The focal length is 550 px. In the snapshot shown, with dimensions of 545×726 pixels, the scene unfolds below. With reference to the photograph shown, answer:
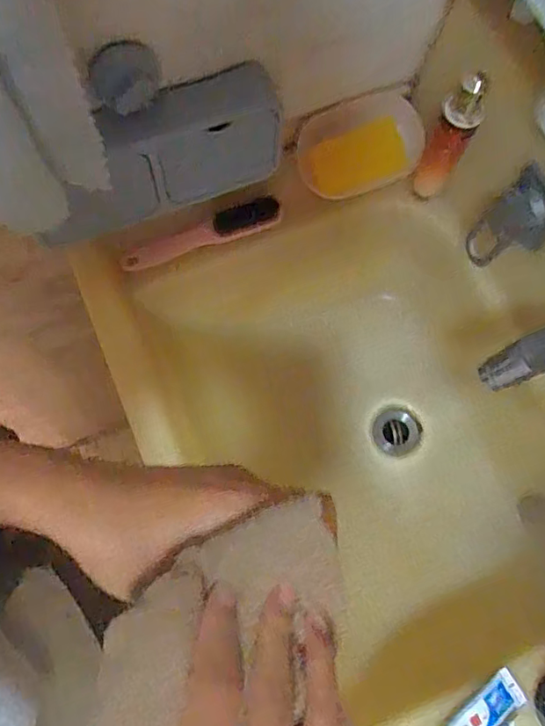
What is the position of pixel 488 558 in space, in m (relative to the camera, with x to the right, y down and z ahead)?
(0.252, 0.228, 0.642)

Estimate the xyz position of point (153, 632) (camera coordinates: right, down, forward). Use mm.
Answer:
(-47, 105, 215)

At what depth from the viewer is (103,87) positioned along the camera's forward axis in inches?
17.25

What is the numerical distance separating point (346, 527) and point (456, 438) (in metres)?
0.18

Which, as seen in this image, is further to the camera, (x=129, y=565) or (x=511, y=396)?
(x=511, y=396)

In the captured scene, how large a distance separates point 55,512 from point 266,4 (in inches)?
17.44

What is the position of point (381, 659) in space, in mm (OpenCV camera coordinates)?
(125, 343, 636)

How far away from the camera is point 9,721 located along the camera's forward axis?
0.913 feet

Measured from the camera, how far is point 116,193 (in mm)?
508

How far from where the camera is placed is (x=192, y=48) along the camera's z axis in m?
0.47

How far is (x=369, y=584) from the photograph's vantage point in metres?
0.67

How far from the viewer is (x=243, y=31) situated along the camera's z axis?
1.584 ft

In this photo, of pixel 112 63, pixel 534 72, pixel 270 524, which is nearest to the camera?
pixel 270 524

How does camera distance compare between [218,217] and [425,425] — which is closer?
[218,217]

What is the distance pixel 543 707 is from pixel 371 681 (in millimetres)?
195

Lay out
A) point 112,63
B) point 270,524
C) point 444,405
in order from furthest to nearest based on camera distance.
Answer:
point 444,405, point 112,63, point 270,524

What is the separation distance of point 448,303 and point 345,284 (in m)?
0.13

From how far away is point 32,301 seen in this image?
28.12 inches

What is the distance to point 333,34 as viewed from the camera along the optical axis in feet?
1.70

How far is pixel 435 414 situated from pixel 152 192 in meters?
0.44

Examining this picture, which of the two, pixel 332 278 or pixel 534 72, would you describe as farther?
pixel 332 278

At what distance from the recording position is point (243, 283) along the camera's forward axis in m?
0.66

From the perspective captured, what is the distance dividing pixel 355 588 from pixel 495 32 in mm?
618
